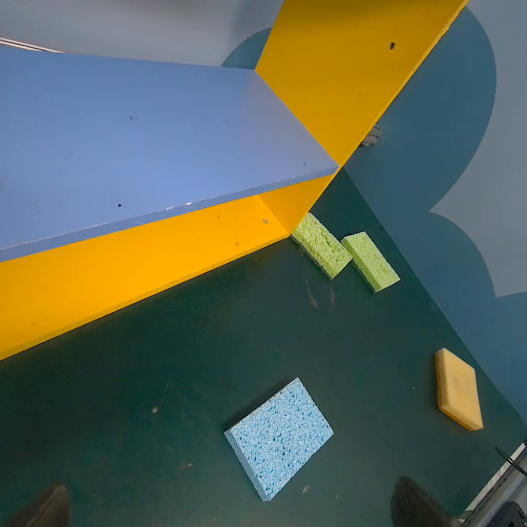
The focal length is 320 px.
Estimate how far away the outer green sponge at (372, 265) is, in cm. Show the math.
Physical span: about 11.2 cm
Opposite edges: (350, 235), (388, 286)
Span in pixels = sqrt((388 - 350)^2 + (286 - 235)^2) = 64 px
Depth = focal length * physical span / span in pixels = 320 * 11.2 / 64 = 56.0 cm
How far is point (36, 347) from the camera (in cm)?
31.2
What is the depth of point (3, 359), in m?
0.29
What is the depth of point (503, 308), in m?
0.61
